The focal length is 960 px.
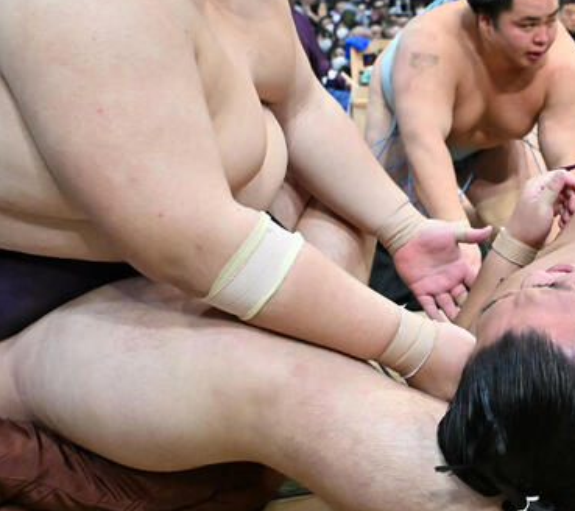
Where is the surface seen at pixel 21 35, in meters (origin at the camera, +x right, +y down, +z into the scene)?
(-0.26, -0.22, 0.99)

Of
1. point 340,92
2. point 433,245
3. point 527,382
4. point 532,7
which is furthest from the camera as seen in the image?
point 340,92

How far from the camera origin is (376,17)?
867cm

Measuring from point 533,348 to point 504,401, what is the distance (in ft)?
0.19

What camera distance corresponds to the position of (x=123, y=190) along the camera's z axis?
1.00 metres

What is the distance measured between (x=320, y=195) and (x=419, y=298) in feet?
0.77

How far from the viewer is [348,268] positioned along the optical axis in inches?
61.2

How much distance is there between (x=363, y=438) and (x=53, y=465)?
0.39m

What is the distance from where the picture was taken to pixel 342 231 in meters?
1.57

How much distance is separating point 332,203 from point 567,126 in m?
1.07

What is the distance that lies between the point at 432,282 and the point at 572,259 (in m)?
0.23

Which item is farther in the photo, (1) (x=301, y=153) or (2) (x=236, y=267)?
(1) (x=301, y=153)

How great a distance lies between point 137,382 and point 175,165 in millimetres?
270

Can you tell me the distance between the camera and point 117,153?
0.99m

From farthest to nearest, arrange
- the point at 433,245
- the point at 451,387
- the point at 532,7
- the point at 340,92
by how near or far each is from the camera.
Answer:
1. the point at 340,92
2. the point at 532,7
3. the point at 433,245
4. the point at 451,387

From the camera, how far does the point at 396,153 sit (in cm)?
258

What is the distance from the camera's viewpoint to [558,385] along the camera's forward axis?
0.89 meters

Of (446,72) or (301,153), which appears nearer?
(301,153)

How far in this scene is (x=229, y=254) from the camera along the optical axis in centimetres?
103

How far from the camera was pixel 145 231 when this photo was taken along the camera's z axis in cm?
101

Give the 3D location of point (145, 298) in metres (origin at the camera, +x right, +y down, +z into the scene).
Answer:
(-0.17, 0.05, 1.21)

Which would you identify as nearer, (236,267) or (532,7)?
(236,267)

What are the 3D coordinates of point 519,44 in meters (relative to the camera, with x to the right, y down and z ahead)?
(0.54, -0.49, 2.17)
